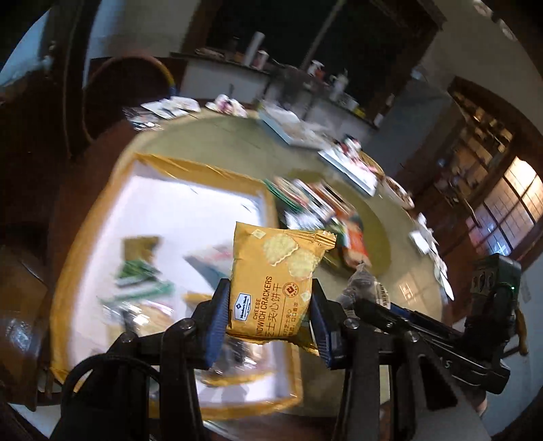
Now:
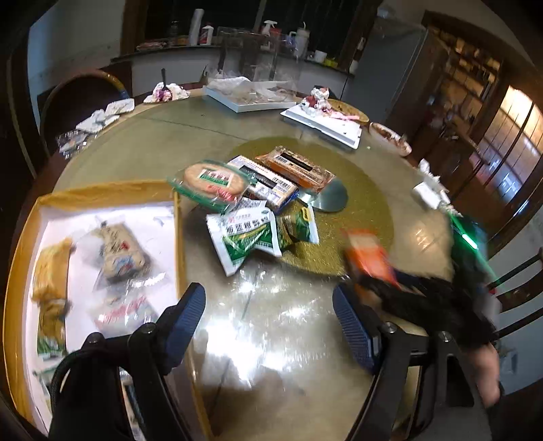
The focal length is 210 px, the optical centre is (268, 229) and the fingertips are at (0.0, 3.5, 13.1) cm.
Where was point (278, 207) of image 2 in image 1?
[324, 220]
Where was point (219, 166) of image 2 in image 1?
[289, 182]
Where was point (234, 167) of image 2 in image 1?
[298, 186]
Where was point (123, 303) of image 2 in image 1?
[227, 252]
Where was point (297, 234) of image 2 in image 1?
[337, 241]
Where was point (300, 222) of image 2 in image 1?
[341, 233]
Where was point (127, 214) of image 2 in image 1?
[216, 194]
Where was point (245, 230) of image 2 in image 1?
[309, 229]
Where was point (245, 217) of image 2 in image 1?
[308, 221]
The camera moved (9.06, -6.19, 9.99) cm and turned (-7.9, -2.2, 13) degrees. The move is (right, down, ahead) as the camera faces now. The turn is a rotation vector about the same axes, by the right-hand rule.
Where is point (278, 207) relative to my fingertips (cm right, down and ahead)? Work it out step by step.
Same point in image 1: (324, 220)
Lens distortion: small
Corrected for the turn = (324, 220) rotated by (7.9, 2.2, -13) degrees = (327, 177)
Disparity in x = 327 - 278 = 49 px
Pixels from centre = 327 - 268 = 59 px
Depth = (focal length * move right - pixels from centre * move ahead) / disparity = (210 * 9.06 - 59 * 9.99) / 49 = (1902.6 - 589.41) / 49 = 1313.19 / 49 = 26.8 cm
Right of the camera = (x - centre x) * depth / focal length = (278 - 268) * 26.8 / 210 = 1.3 cm
Down from the camera = (y - centre y) * depth / focal length = (207 - 229) * 26.8 / 210 = -2.8 cm
From the fingertips = (right, down, depth) - fingertips = (1.3, -2.8, 26.8) - (0.0, 3.5, 13.1) = (1.3, -6.3, 13.7) cm
Between the fingers? no
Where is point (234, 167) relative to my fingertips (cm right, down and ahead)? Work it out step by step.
Same point in image 1: (298, 186)
Lens distortion: small
Corrected for the turn = (298, 186) rotated by (7.9, 2.2, -13) degrees = (293, 148)
Disparity in x = 293 - 234 = 59 px
Pixels from centre = 293 - 268 = 25 px
Depth = (focal length * move right - pixels from centre * move ahead) / disparity = (210 * 9.06 - 25 * 9.99) / 59 = (1902.6 - 249.75) / 59 = 1652.85 / 59 = 28.0 cm
Right of the camera ≈ -4.8 cm
Down from the camera ≈ -8.6 cm
From the fingertips = (right, down, depth) - fingertips = (-4.8, -8.6, 28.0) - (0.0, 3.5, 13.1) = (-4.8, -12.1, 14.9) cm
Between the fingers? no
